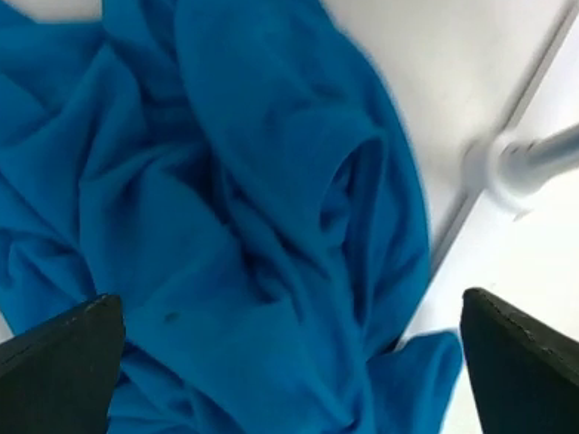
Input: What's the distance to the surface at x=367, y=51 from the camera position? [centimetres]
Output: About 38.7 cm from the camera.
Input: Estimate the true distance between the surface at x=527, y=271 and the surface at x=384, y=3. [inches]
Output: 8.2 in or so.
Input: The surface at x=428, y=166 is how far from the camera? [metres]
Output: 0.386 m, roughly.
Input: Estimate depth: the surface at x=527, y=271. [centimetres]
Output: 39.9 cm.
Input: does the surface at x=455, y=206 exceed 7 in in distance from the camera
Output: yes
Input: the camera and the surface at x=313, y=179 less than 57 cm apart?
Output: yes
